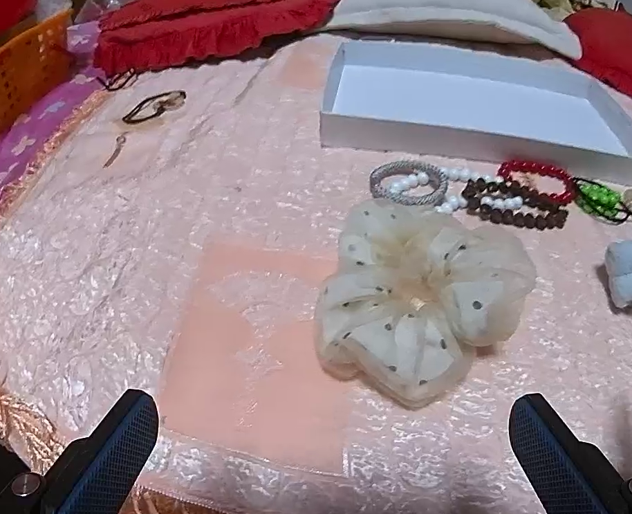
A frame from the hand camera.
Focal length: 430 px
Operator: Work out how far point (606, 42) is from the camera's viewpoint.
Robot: about 51.5 centimetres
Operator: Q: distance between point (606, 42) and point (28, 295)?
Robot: about 82.1 centimetres
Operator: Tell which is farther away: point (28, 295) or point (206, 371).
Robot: point (28, 295)
